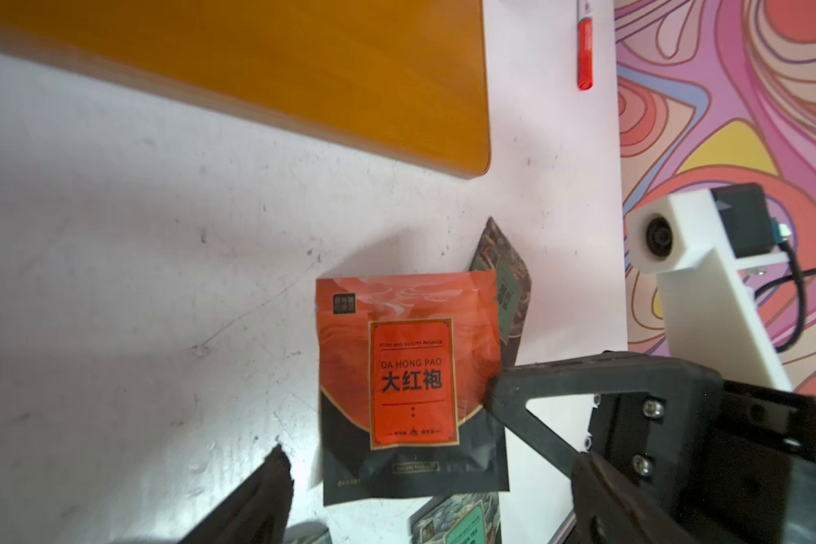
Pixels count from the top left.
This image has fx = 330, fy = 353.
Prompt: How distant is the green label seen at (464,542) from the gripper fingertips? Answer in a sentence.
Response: The green label seen at (464,542) lies roughly 14.3 cm from the fingertips.

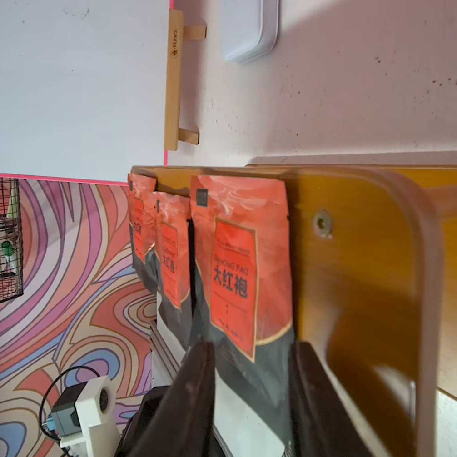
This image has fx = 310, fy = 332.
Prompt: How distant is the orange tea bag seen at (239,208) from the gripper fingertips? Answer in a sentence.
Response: The orange tea bag seen at (239,208) lies roughly 5.3 cm from the fingertips.

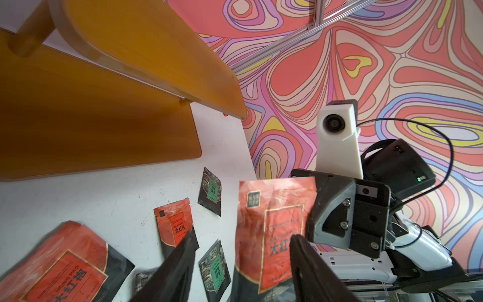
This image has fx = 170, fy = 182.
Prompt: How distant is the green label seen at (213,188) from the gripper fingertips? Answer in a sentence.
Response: The green label seen at (213,188) lies roughly 32.8 cm from the fingertips.

